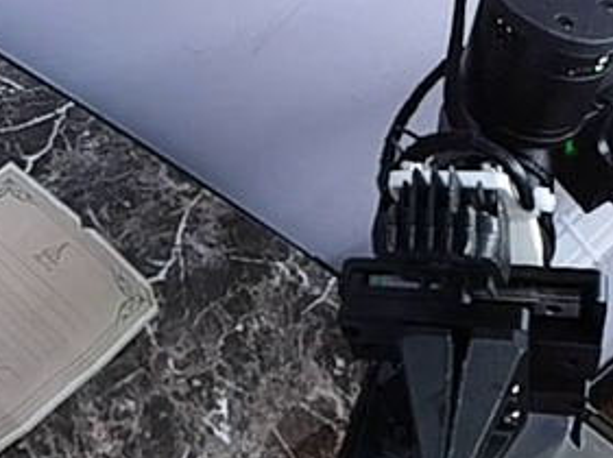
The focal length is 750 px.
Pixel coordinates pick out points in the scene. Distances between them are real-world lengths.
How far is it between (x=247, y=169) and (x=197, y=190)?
0.085 m

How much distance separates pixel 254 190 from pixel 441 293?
0.611m

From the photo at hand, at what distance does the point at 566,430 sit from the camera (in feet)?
2.803

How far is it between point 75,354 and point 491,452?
14.50 inches

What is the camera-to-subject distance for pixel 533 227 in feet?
0.945

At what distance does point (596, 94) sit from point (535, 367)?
0.349ft

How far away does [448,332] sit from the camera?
10.20 inches

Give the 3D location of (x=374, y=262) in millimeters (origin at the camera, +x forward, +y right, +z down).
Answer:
(285, 26, 13)

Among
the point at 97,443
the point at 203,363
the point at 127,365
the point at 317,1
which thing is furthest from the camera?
the point at 317,1

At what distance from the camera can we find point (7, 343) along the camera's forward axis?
51.3 centimetres

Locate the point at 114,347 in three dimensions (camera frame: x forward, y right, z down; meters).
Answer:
(0.566, -0.149, 0.093)

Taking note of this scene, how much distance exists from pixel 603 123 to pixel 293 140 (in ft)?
1.740

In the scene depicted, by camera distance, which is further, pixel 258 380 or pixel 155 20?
pixel 155 20

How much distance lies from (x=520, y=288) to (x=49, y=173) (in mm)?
528

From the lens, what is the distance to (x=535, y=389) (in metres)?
0.283

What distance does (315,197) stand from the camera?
0.850 meters

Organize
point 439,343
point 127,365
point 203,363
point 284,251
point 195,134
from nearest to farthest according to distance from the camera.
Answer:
point 439,343, point 127,365, point 203,363, point 284,251, point 195,134

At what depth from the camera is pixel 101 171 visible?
725mm

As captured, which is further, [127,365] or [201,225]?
[201,225]

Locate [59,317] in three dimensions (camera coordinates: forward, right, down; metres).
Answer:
(0.558, -0.191, 0.069)

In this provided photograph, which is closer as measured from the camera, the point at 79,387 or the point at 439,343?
the point at 439,343

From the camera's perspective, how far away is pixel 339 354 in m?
0.722

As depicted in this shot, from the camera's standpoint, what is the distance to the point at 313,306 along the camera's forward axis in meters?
0.752
